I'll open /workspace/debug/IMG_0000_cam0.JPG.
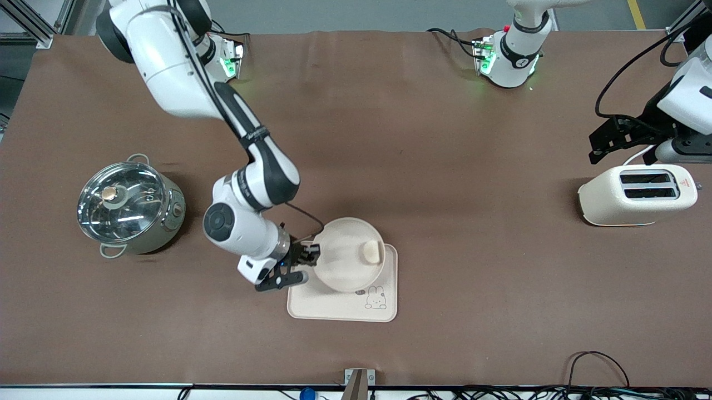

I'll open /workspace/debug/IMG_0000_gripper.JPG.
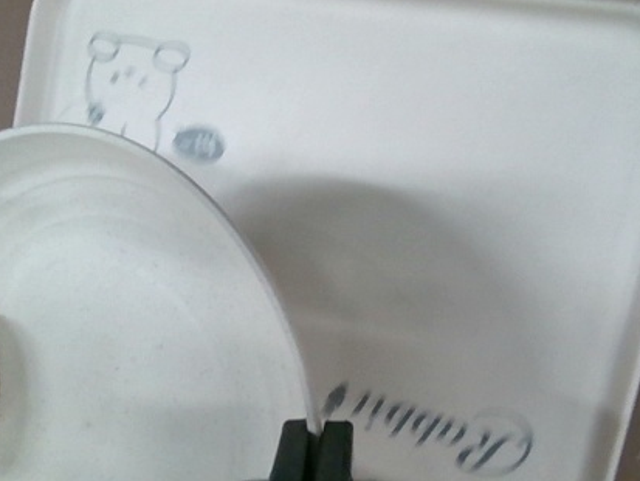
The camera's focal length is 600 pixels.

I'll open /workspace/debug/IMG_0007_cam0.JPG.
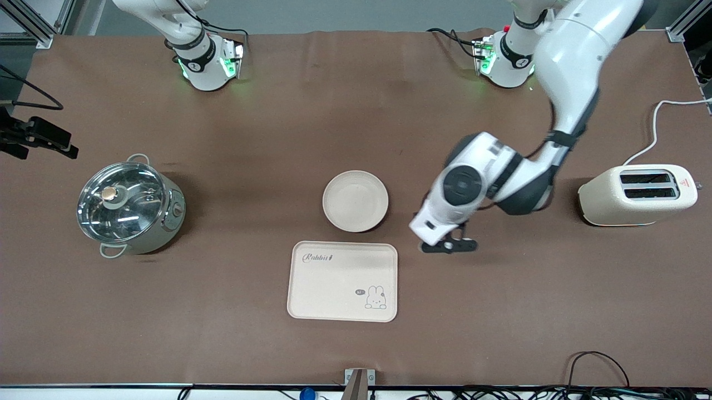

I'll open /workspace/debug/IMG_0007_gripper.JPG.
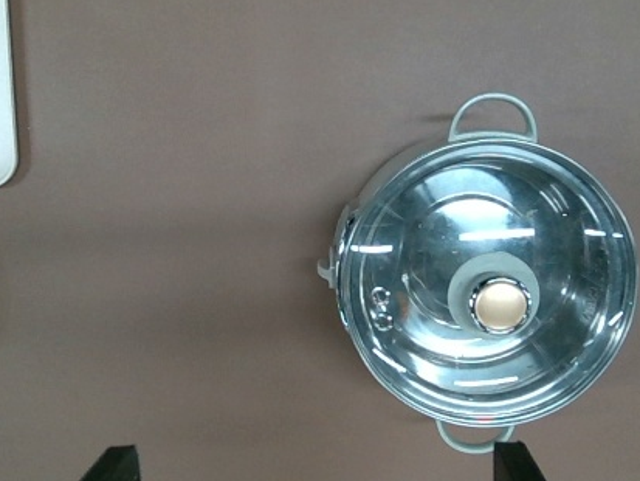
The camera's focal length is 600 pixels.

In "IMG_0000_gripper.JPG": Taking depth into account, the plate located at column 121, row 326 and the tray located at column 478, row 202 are 13.7 centimeters apart.
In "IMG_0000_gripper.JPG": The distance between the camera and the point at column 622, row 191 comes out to 21.2 centimeters.
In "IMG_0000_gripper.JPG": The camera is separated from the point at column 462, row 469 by 23.7 centimeters.
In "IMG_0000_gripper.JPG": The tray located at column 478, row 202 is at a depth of 23.2 centimeters.
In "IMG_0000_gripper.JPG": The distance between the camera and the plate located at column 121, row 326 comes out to 20.0 centimeters.
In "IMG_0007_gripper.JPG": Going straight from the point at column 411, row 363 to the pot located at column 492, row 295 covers 12.4 centimeters.
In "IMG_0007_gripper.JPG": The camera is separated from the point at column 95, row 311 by 65.7 centimeters.
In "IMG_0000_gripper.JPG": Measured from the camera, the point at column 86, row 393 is 20.7 centimeters away.
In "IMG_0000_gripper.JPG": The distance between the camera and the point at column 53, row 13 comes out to 30.8 centimeters.
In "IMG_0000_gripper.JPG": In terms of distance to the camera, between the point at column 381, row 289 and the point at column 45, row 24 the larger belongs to the point at column 45, row 24.
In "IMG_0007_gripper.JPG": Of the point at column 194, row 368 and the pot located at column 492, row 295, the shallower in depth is the pot located at column 492, row 295.
